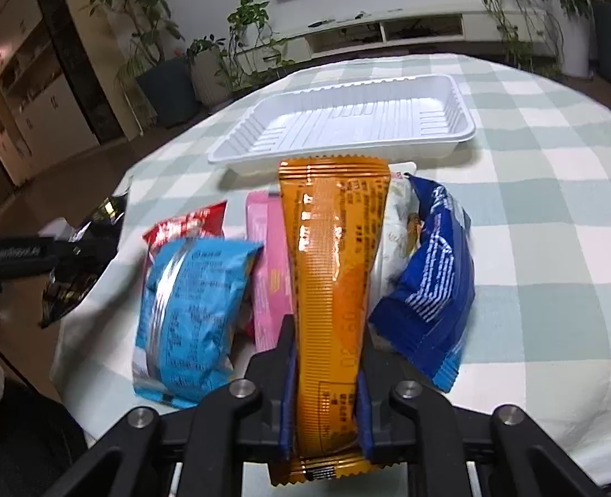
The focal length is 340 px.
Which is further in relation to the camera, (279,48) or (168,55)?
(168,55)

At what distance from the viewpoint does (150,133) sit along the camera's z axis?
2.62m

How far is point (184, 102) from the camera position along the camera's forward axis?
2304 millimetres

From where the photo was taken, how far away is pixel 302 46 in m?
1.86

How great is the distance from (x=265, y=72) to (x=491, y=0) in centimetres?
150.6

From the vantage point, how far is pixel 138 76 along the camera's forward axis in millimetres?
2140

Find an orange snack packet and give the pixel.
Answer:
(329,265)

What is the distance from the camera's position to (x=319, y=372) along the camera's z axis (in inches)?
3.34

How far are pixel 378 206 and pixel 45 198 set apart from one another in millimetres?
3528

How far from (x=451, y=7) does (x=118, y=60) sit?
8.985 ft

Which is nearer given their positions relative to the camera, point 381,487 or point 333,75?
point 381,487

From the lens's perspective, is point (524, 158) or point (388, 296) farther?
point (524, 158)

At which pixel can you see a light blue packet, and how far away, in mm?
(190, 299), 168 mm

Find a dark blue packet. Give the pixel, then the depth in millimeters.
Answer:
(433, 276), 147 millimeters

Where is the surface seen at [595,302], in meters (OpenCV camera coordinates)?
(0.164, 0.033, 0.137)

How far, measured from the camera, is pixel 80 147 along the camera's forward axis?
116.05 inches

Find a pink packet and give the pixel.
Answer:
[268, 265]

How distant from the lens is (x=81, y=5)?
1872 mm

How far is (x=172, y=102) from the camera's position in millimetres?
2274

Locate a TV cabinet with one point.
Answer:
[386,28]

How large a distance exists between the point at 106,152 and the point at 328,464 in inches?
133.69

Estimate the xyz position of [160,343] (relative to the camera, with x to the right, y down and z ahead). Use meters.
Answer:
(-0.077, 0.050, 0.163)
